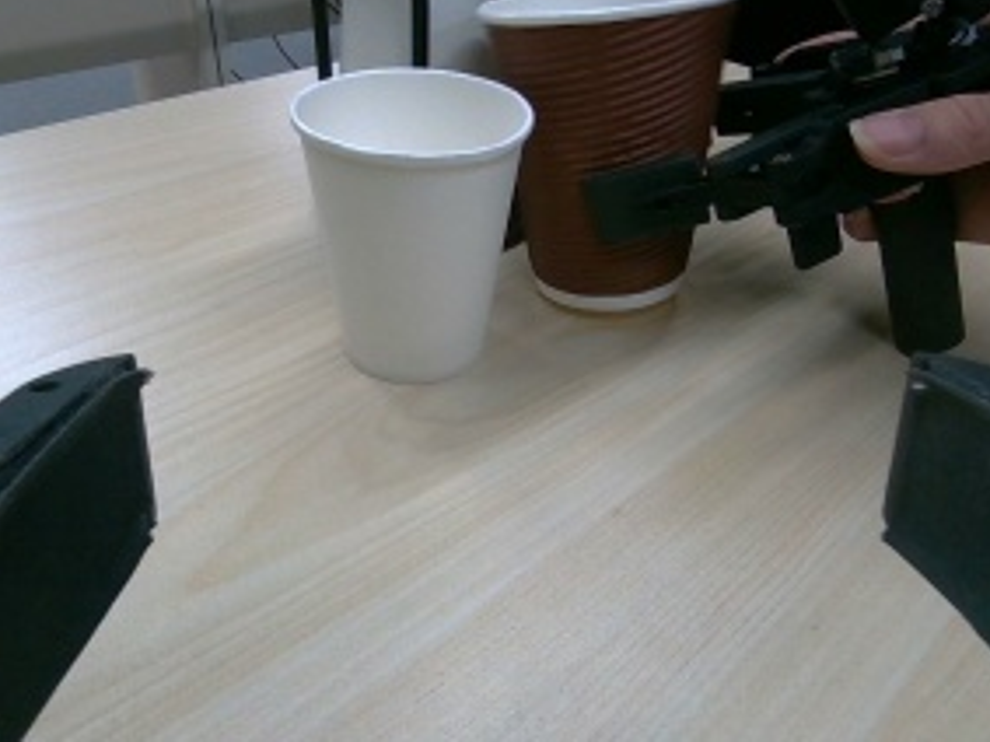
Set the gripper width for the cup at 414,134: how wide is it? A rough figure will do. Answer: 2 in
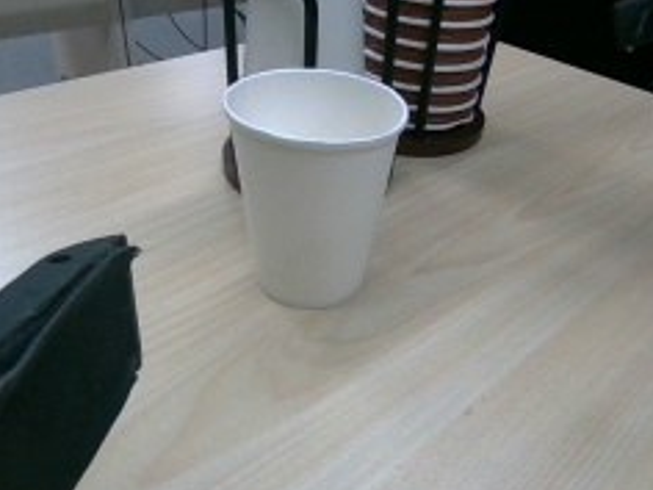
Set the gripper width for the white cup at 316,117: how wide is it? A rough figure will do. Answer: 2 in
